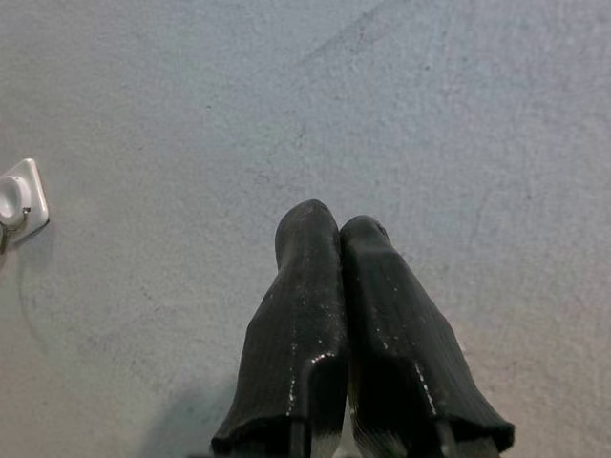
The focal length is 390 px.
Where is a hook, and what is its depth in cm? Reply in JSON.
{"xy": [15, 195], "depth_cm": 21.9}
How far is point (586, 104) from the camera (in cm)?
10.6
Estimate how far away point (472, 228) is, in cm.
11.8
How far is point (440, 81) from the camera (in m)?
0.122
